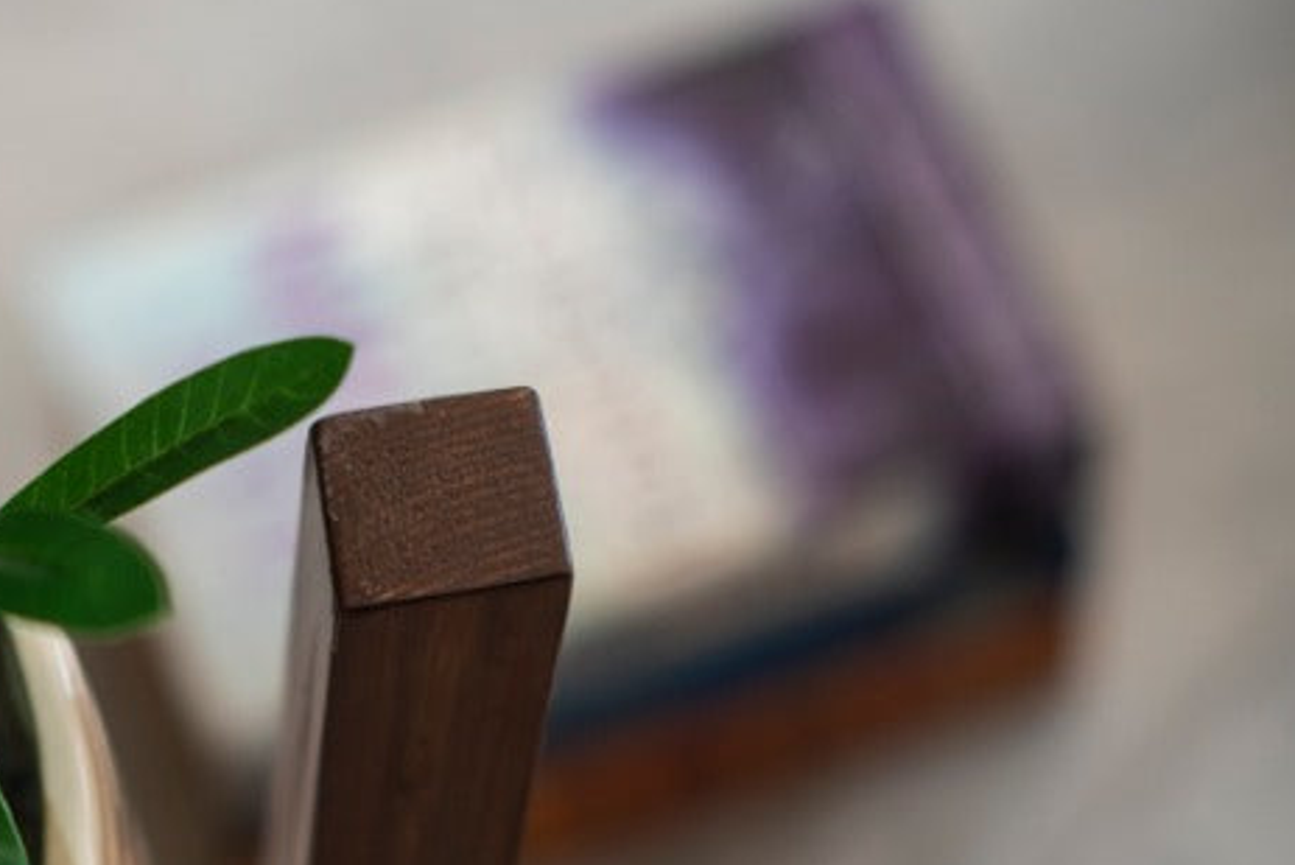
[request] Would you mind estimating how wide the book cover located at (661, 362) is? No need to be exact. Don't use digits.
[reply] one hundred fifty-two millimetres
